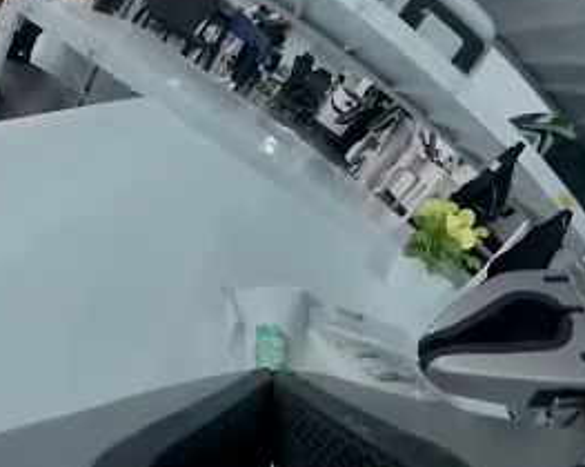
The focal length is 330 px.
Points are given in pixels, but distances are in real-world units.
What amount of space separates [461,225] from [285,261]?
255mm

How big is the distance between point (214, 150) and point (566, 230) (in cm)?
85.7

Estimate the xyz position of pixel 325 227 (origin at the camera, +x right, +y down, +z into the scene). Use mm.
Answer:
(53, -9, 528)

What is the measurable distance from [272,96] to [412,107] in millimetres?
3812

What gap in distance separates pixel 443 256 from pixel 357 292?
12.6 centimetres

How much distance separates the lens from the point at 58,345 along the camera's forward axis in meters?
0.13

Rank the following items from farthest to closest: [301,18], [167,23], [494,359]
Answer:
[167,23], [301,18], [494,359]

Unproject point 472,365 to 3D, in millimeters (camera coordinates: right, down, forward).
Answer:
(99, 73, 169)

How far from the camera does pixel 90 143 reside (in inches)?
10.92

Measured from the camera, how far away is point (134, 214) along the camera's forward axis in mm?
246

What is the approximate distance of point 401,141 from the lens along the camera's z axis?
3975 mm

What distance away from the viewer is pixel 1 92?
105.5 centimetres

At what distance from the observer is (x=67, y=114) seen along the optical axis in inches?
11.33

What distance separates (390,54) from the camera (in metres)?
0.70

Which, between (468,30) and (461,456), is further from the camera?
(468,30)

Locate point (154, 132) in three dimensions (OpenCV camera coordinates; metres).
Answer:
(-0.178, -0.131, 0.400)

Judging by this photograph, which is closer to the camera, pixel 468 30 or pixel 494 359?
pixel 494 359

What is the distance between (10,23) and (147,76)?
37.3cm

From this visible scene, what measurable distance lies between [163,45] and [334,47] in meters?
0.60

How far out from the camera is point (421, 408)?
0.272 ft

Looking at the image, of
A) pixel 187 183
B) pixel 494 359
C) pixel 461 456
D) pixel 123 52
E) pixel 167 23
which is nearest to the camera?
pixel 461 456

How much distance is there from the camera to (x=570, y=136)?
0.82 metres

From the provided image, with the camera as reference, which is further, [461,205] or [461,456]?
[461,205]
